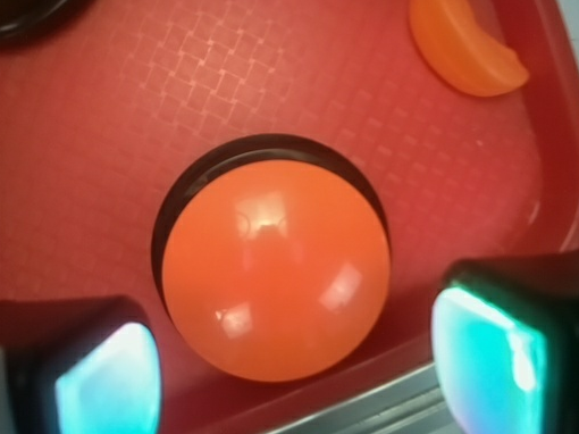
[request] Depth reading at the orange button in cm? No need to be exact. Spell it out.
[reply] Eleven centimetres
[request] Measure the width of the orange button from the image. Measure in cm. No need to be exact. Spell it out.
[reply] Seven centimetres
